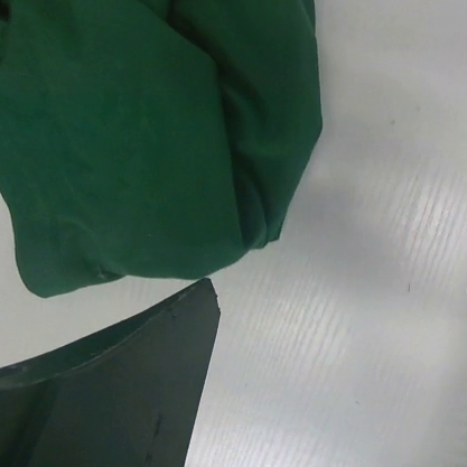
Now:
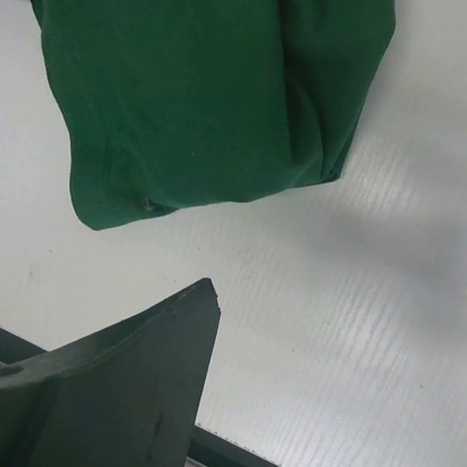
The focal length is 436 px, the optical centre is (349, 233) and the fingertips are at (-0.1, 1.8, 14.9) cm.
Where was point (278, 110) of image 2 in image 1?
[229, 203]
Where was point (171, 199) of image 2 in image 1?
[127, 270]
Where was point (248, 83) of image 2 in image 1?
[200, 181]
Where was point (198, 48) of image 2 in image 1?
[152, 150]
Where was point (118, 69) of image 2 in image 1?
[65, 158]
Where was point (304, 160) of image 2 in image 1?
[252, 240]
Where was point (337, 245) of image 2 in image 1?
[280, 293]
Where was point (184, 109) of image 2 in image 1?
[138, 197]
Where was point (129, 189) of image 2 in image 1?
[79, 259]
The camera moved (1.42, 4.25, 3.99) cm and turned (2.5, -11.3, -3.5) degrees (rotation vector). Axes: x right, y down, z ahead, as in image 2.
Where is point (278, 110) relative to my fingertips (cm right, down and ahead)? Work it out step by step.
Same point in image 1: (229, 203)
Lens distortion: small
Corrected for the turn = (229, 203) rotated by (-2.5, 11.3, 3.5) degrees = (319, 218)
Shift in y = 218 − 110 = 108 px
Pixels from centre = 218 − 233 = -15 px
Depth = (focal length × move down − pixels from centre × move ahead) / shift = (436 × 4.25 − (-15) × 3.99) / 108 = (1853 − (-59.85)) / 108 = 1912.85 / 108 = 17.7 cm
Right of the camera = (x − centre x) × depth / focal length = (278 − 349) × 17.7 / 436 = -2.9 cm
Down from the camera = (y − centre y) × depth / focal length = (110 − 233) × 17.7 / 436 = -5.0 cm
Offset = (right, down, depth) − fingertips = (-2.9, -5.0, 17.7) − (-0.1, 1.8, 14.9) = (-2.8, -6.8, 2.8) cm
Is that point where the fingertips would close? no
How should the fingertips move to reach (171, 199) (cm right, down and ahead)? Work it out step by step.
Same point in image 1: (127, 270)
Lens distortion: small
Corrected for the turn = (127, 270) rotated by (-2.5, 11.3, 3.5) degrees = (224, 276)
Shift in y = 276 − 199 = 77 px
Pixels from centre = 276 − 233 = 43 px
Depth = (focal length × move down − pixels from centre × move ahead) / shift = (436 × 4.25 − 43 × 3.99) / 77 = (1853 − 171.57) / 77 = 1681.43 / 77 = 21.8 cm
Right of the camera = (x − centre x) × depth / focal length = (171 − 349) × 21.8 / 436 = -8.9 cm
Down from the camera = (y − centre y) × depth / focal length = (199 − 233) × 21.8 / 436 = -1.7 cm
Offset = (right, down, depth) − fingertips = (-8.9, -1.7, 21.8) − (-0.1, 1.8, 14.9) = (-8.8, -3.5, 6.9) cm
Is that point where the fingertips would close? no
